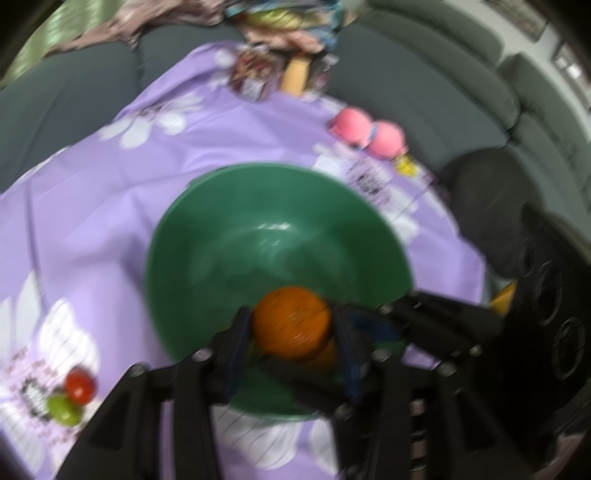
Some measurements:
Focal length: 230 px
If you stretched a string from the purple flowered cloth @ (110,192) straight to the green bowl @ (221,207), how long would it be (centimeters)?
16.4
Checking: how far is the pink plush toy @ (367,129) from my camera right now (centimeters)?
42.4
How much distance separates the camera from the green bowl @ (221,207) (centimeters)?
20.2
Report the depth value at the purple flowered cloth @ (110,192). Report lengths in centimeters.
20.8
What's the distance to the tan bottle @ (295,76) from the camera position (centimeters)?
48.6
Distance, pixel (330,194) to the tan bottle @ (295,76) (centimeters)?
50.3
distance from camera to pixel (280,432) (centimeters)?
12.4
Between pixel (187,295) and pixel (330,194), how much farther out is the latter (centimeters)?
4.1
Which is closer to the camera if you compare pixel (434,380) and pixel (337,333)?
pixel (434,380)
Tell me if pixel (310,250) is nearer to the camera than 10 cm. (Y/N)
N
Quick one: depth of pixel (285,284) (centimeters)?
22.6
